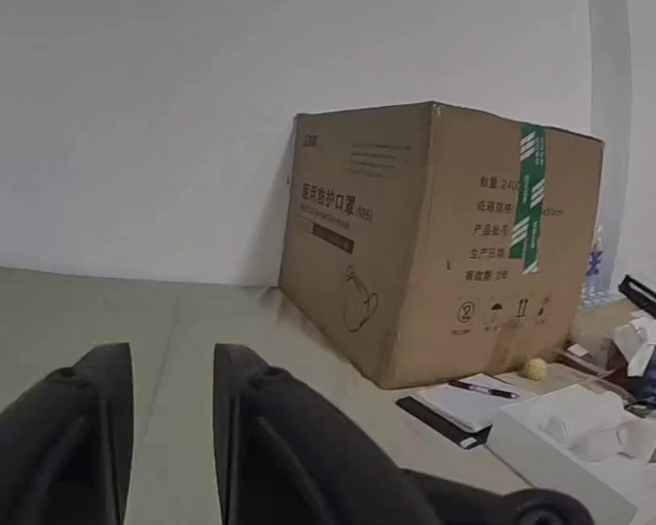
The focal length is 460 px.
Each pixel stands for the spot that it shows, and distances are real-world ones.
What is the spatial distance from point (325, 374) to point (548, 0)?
172.5 centimetres

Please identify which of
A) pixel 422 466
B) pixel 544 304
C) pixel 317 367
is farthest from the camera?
pixel 544 304

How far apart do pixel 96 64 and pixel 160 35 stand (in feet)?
0.61

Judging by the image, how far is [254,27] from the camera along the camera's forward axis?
1128 millimetres

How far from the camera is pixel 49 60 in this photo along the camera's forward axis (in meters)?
0.91

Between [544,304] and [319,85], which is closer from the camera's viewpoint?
[544,304]

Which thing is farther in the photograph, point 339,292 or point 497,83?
point 497,83

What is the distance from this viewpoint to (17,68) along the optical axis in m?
0.88

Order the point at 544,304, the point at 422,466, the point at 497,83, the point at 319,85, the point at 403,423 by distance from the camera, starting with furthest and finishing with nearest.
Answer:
the point at 497,83 → the point at 319,85 → the point at 544,304 → the point at 403,423 → the point at 422,466

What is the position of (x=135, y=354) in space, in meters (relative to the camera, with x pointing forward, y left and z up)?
(0.748, 0.321, -0.170)

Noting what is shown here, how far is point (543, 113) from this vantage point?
1709mm

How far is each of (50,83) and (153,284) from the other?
1.946ft

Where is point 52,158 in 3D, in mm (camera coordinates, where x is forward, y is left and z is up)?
(983, 683, 247)

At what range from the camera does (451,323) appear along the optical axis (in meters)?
0.85

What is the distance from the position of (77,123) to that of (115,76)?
159 millimetres

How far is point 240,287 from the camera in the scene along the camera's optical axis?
1270mm

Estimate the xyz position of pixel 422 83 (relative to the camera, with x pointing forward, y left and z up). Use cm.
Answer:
(140.8, -32.6, 54.5)

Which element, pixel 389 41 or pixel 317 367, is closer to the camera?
pixel 317 367

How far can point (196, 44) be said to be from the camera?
1.07 metres

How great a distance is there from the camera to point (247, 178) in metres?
1.23

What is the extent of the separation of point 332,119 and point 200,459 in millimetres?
801

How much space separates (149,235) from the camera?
3.762 feet

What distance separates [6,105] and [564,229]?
1.34 meters
